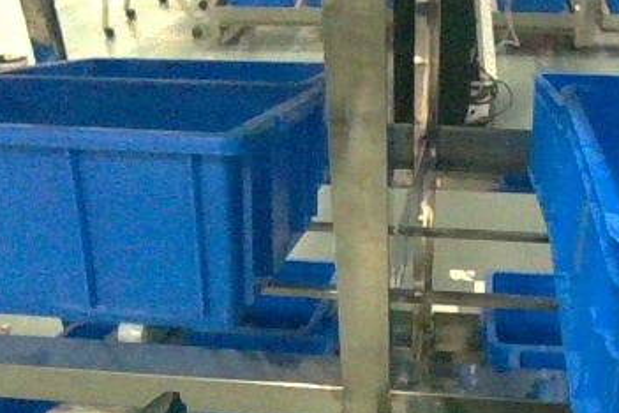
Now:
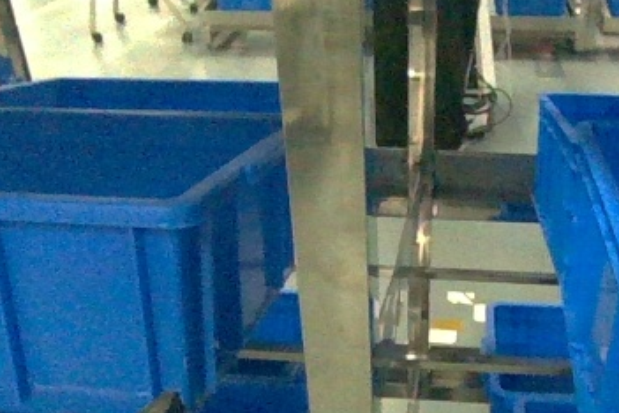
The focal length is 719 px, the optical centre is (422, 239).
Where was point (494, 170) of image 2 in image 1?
[493, 143]
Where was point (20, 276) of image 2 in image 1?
[93, 198]
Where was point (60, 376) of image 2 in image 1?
[125, 284]
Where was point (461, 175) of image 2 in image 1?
[462, 148]
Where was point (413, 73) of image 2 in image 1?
[419, 59]
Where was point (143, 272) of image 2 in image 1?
[197, 194]
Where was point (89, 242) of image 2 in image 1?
[153, 168]
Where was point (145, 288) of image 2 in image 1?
[198, 208]
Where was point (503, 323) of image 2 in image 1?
[501, 288]
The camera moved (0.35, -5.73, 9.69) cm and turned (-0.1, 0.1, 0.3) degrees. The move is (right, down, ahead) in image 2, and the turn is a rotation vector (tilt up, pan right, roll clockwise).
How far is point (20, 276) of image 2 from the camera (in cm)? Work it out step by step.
In image 1: (93, 198)
Lens distortion: small
With the camera's turn undone = (93, 198) rotated by (0.1, -0.1, -0.3) degrees = (91, 198)
Parallax in y = 198 - 276 = -78 px
Pixels from centre = 198 - 239 = -41 px
Depth = (focal length · move down - pixels from centre · move ahead) / parallax = (719 · (-5.73) - (-41) · 9.69) / (-78) = (-4119.87 - (-397.29)) / (-78) = -3722.58 / (-78) = 47.7 cm
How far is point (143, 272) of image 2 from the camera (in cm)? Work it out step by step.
In image 1: (197, 194)
Lens distortion: small
With the camera's turn undone = (197, 194) rotated by (0.1, -0.1, -0.3) degrees = (195, 194)
Parallax in y = 194 - 272 = -78 px
Pixels from centre = 194 - 239 = -45 px
Depth = (focal length · move down - pixels from centre · move ahead) / parallax = (719 · (-5.73) - (-45) · 9.69) / (-78) = (-4119.87 - (-436.05)) / (-78) = -3683.82 / (-78) = 47.2 cm
